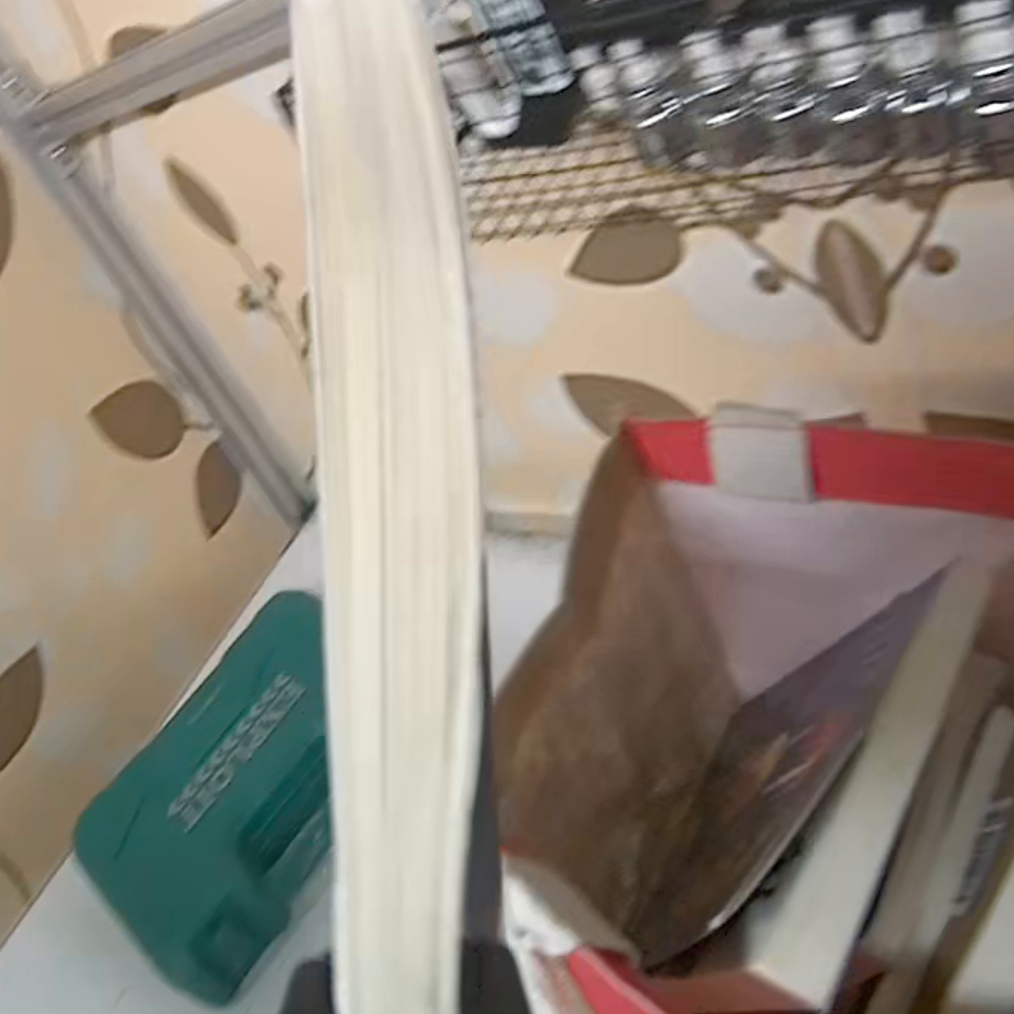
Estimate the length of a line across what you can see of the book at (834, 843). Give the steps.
True size ≈ 15.8 cm
Opposite edges: (733, 1012), (989, 588)
Size in pixels = √((989 - 733)² + (1012 - 588)²) = 495 px
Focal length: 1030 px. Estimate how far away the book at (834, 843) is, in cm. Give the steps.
Depth = focal length · true size / size in pixels = 1030 · 15.8 / 495 = 32.9 cm
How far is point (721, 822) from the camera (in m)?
0.440
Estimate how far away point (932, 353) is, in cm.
56.0
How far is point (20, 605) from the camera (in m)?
0.892
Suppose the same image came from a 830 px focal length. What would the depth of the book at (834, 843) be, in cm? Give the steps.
Depth = focal length · true size / size in pixels = 830 · 15.8 / 495 = 26.5 cm
